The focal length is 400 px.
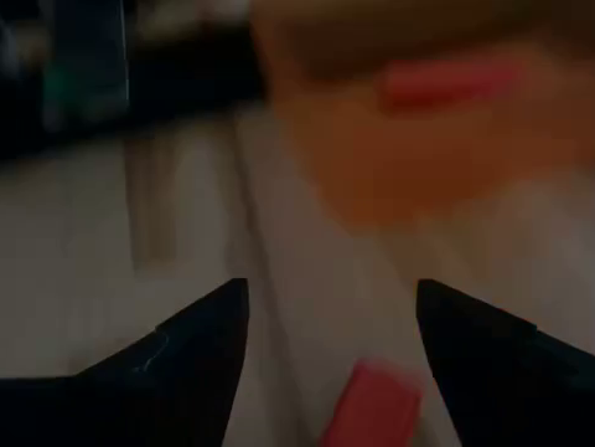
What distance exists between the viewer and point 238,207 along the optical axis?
211 millimetres

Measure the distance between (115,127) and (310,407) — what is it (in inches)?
7.95

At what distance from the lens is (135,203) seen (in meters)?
0.221

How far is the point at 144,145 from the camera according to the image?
0.251 metres

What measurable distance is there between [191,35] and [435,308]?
0.282m

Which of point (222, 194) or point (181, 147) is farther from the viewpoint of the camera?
point (181, 147)

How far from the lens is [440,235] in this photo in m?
0.189

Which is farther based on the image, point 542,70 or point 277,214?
point 542,70

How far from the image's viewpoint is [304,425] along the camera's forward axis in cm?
14.4

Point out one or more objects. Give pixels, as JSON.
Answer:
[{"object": "red block", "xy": [374, 404]}]

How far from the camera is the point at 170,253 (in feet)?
0.647

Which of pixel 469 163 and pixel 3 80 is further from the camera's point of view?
pixel 3 80

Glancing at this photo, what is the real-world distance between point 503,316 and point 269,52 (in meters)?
0.166

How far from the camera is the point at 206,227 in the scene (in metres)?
0.206

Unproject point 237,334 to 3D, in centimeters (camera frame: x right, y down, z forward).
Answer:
(-1.4, 2.5, 9.0)

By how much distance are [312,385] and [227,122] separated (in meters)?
0.172

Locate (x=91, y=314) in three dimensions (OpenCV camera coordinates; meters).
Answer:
(-0.093, 0.041, 0.180)

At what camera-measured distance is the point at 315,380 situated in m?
0.153
